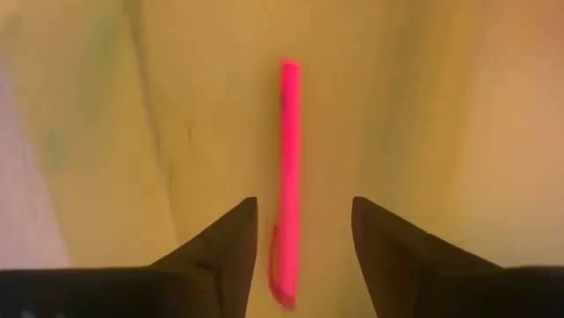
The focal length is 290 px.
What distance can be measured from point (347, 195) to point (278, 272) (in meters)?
0.06

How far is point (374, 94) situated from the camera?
15.3cm

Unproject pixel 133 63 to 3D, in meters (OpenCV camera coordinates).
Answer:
(-0.073, -0.049, 0.142)

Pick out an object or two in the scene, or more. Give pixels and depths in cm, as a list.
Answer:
- pink marker [289,168]: 15.5 cm

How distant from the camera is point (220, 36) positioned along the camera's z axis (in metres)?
0.14

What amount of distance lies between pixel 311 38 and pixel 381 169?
81mm

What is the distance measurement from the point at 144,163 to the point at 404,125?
0.474 ft

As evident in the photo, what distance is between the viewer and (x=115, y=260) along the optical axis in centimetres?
16.8

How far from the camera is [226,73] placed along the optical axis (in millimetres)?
146

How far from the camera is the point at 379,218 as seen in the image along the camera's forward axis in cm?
8.5

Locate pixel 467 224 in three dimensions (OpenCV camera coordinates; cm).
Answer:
(11.7, 4.0, 17.6)

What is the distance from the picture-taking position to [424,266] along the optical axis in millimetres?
61

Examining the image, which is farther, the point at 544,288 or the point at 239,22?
the point at 239,22

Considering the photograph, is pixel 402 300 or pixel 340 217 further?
pixel 340 217

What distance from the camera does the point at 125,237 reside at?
16.5cm

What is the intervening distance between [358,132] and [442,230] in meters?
0.08

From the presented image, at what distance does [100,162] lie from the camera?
15.3 cm

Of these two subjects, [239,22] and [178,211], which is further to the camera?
[178,211]
